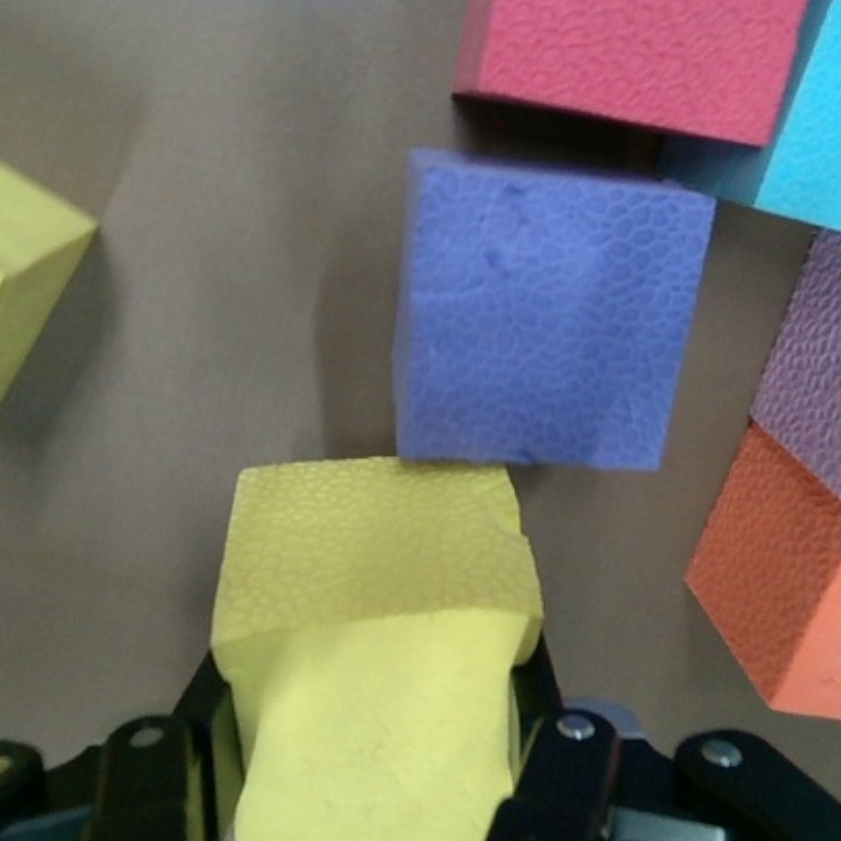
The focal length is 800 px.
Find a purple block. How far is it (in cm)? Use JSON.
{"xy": [550, 310], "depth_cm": 15.9}
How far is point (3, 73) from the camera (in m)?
0.194
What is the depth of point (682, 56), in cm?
14.8
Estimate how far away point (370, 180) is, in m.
0.210
